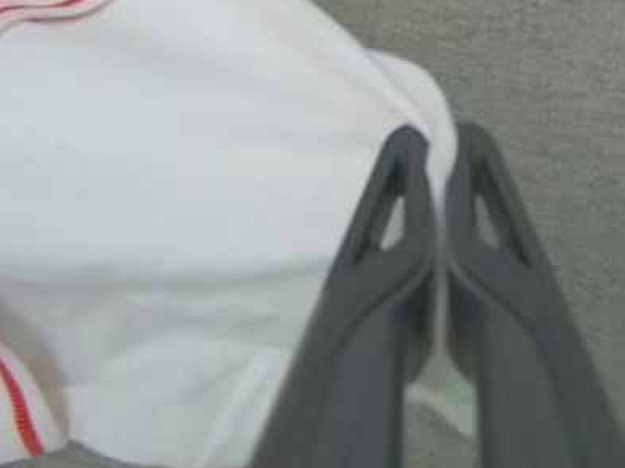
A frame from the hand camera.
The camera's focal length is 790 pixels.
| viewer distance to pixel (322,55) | 0.136 metres |
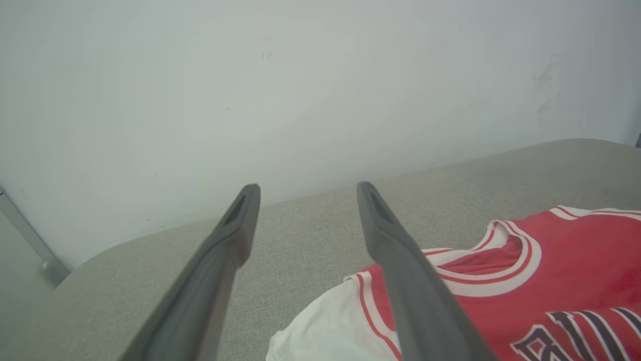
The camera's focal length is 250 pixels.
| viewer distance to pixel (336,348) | 0.201 metres |
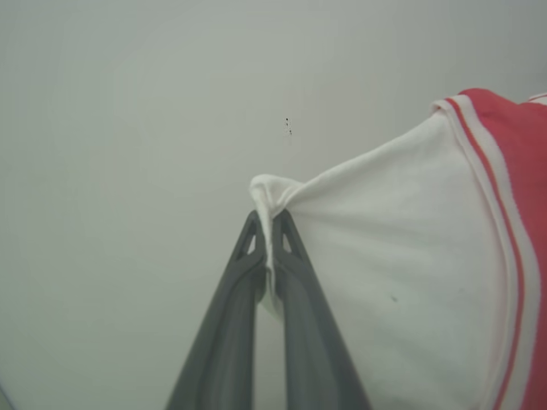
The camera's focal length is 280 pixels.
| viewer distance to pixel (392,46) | 0.573 metres |
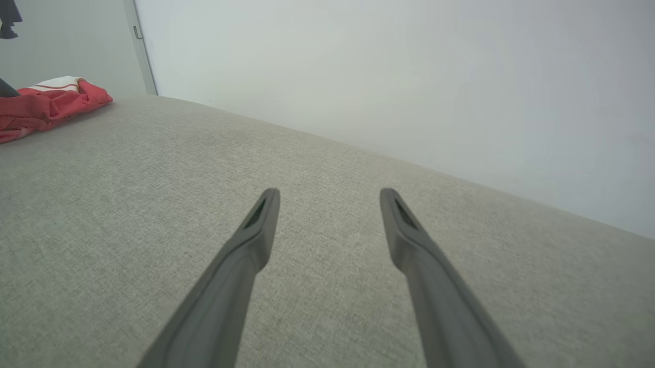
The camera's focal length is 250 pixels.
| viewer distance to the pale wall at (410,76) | 0.446 metres |
